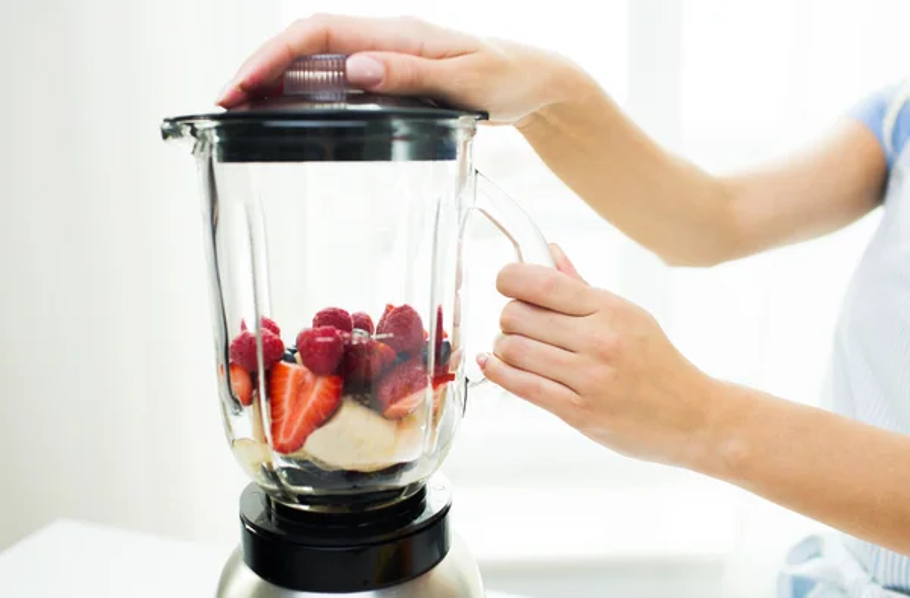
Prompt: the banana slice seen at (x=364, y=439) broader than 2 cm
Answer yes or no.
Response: yes

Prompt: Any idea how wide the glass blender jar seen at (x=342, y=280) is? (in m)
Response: 0.182 m

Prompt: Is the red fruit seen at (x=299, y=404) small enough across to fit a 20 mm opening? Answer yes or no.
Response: no

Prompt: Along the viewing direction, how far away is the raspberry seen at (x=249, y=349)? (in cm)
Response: 72.4 cm

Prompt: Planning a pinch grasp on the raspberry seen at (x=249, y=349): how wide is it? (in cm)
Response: 2.0 cm

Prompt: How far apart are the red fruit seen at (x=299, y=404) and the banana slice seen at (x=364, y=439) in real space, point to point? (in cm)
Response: 3.9 cm

